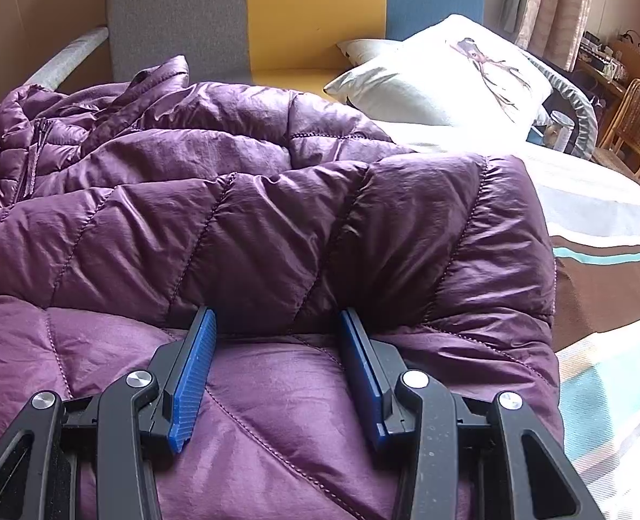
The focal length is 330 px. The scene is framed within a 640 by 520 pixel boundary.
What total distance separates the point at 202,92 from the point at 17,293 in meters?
0.147

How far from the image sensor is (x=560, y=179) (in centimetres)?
23.8

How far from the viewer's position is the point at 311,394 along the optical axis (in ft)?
0.304

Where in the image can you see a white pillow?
(445, 80)

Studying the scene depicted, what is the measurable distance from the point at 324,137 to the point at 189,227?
8.4cm

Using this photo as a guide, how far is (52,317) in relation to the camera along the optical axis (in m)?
0.095

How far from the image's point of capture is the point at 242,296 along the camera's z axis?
11.5 centimetres

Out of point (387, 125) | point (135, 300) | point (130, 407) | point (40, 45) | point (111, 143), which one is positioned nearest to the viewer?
point (130, 407)

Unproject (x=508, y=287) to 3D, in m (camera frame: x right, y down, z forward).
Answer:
(0.070, 0.011, 0.110)

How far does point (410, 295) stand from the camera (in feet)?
0.383

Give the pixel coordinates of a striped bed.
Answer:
[623,393]

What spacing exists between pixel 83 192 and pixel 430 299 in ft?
0.492

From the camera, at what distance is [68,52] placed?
0.435m

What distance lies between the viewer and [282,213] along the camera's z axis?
117 mm

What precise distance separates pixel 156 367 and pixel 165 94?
0.540 ft

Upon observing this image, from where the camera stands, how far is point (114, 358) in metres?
0.091

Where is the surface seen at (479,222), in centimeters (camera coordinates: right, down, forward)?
(6.3, -1.4, 12.0)

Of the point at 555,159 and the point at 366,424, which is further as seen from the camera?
the point at 555,159

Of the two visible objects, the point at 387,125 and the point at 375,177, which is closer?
the point at 375,177
